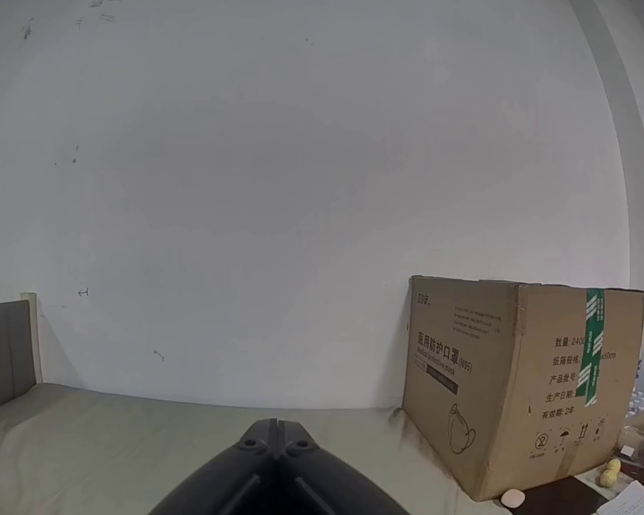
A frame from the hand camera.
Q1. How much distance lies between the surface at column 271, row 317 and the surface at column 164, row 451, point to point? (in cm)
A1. Around 57.8 cm.

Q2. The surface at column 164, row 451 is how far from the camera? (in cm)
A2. Around 69.9 cm.

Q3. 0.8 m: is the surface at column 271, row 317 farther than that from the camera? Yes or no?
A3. Yes.

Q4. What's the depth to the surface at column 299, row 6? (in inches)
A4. Around 47.5 in.

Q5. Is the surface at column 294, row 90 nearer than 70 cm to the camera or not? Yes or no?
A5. No.

